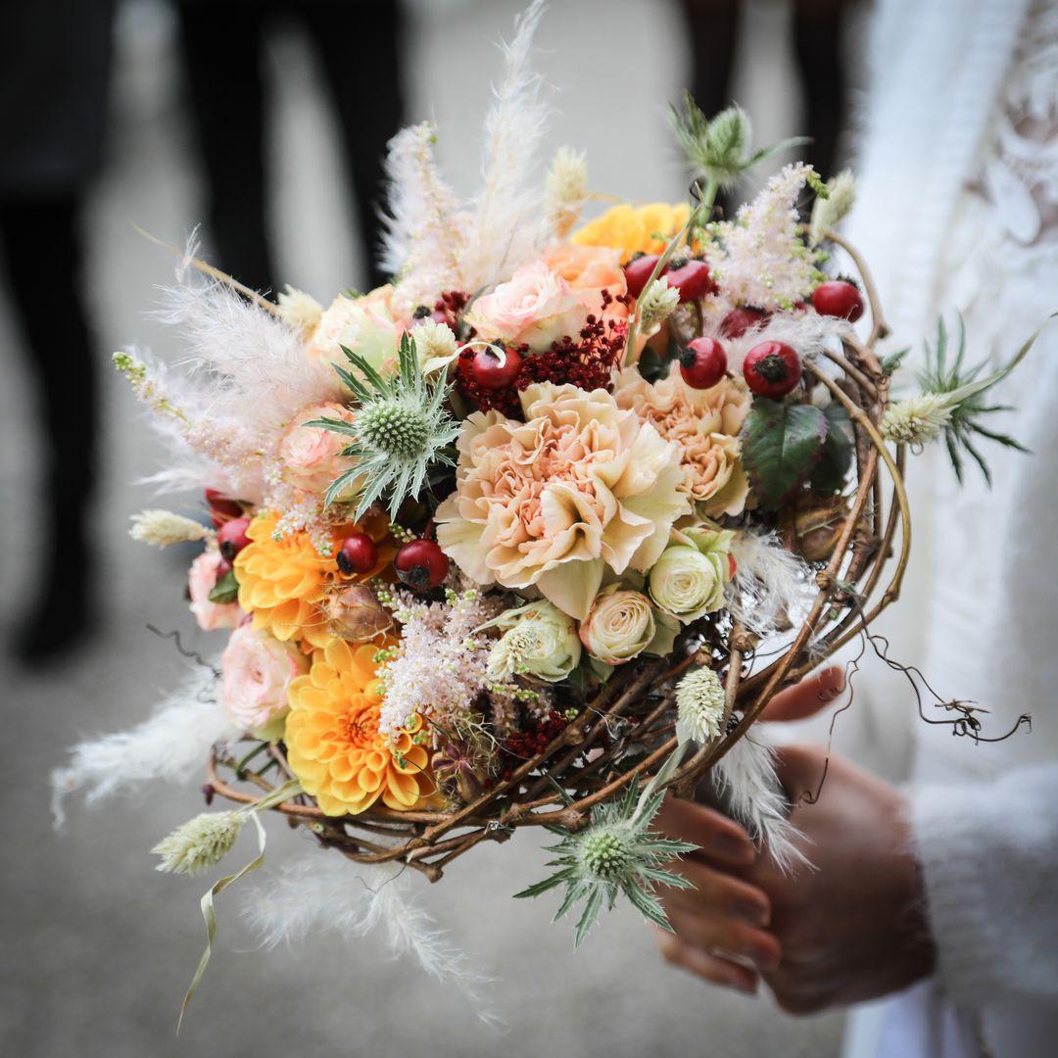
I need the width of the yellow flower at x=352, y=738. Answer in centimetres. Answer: I'd say 5.3 centimetres.
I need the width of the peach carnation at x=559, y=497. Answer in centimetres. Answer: I'd say 7.2 centimetres.
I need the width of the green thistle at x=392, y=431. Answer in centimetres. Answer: I'd say 5.3 centimetres.
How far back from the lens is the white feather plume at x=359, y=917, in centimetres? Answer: 43.6 centimetres.
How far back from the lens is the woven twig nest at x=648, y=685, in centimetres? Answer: The camera is 40.4 centimetres from the woven twig nest at x=648, y=685.
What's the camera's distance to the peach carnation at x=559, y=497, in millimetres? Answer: I'd estimate 390 millimetres.
